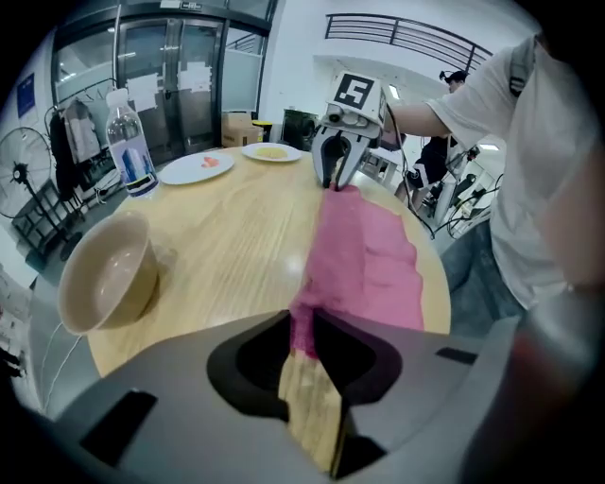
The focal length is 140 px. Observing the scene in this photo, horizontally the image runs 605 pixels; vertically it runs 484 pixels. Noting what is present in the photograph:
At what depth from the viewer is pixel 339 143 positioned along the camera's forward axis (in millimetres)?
230

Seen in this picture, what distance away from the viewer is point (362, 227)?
7.42 inches

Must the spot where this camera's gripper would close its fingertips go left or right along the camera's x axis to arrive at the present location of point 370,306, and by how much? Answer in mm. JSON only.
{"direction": "right", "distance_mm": 62}

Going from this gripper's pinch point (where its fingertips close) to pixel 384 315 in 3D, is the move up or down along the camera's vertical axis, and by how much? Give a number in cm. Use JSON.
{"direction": "down", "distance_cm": 2.4}

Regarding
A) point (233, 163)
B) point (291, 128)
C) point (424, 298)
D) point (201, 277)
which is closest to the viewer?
point (201, 277)

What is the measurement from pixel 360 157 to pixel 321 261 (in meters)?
0.189

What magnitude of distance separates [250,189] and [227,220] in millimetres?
79

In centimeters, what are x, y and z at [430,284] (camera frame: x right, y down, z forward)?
(18.7, 6.3, 15.9)

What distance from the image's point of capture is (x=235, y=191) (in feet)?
0.689

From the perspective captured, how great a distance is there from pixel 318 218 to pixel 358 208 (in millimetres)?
71

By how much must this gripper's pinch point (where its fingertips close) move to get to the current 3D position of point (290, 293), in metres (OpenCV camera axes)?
(-0.018, -0.005, 0.016)

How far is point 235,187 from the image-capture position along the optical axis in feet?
0.711

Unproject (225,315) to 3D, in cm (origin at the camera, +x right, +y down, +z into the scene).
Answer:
(-6.3, 6.2, 10.2)

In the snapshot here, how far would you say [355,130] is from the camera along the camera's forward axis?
19.3cm

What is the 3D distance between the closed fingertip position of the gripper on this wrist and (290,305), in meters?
0.019

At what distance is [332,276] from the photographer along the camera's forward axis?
0.435ft

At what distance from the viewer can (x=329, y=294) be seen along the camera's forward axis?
124mm

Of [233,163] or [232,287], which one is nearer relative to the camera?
[232,287]

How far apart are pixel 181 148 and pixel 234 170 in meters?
3.036

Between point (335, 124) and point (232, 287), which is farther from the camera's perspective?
point (335, 124)

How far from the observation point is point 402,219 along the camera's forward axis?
0.250 m

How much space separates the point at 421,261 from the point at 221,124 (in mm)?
3393

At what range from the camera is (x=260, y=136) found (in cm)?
219.2

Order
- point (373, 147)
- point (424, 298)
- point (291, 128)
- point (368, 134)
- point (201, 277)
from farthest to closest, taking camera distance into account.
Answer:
point (291, 128) > point (373, 147) > point (368, 134) > point (424, 298) > point (201, 277)

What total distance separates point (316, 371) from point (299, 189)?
9.87 inches

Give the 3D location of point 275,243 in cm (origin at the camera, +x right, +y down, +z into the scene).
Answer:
(-2.9, 0.3, 16.0)

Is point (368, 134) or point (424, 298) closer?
point (424, 298)
